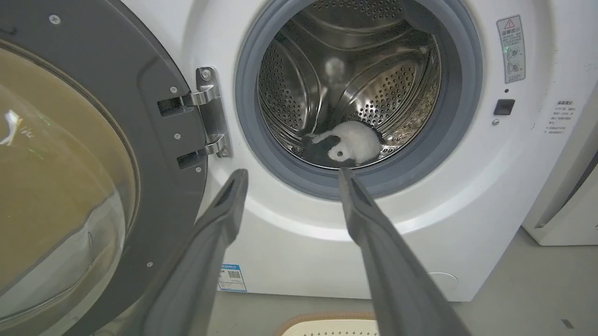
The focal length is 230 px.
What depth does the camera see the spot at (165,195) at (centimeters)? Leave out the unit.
30.8
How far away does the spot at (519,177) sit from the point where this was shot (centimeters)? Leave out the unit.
33.3
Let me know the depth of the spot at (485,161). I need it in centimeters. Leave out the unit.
34.7
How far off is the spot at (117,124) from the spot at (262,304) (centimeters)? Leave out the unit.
51.7
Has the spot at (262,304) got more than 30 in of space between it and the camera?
no
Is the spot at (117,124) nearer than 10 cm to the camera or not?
no
